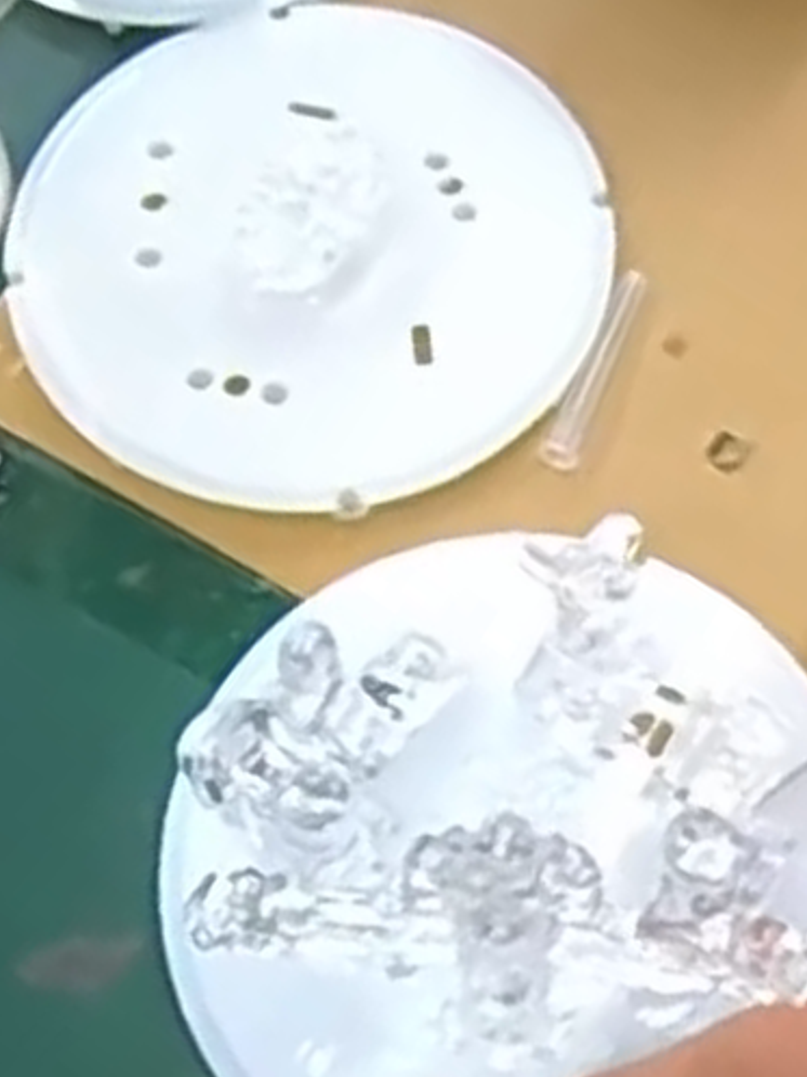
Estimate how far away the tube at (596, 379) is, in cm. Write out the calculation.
Endpoints: (632, 269), (553, 468)
Real size ≈ 4.6 cm
Size in pixels = sqrt((632 - 553)^2 + (468 - 269)^2) = 214 px
Focal length ≈ 1730 px
Depth = focal length * real size / size in pixels = 1730 * 4.6 / 214 = 37.2 cm
